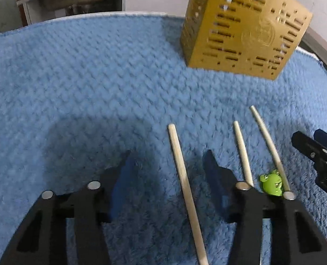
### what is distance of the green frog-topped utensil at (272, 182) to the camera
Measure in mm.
118 mm.

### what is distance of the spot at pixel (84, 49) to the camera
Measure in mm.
185 mm.

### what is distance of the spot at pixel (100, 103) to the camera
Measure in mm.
148 mm.

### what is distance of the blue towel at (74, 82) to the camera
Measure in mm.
156 mm.

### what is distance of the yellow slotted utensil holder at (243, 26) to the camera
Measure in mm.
137 mm.

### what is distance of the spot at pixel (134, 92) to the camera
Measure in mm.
159 mm.

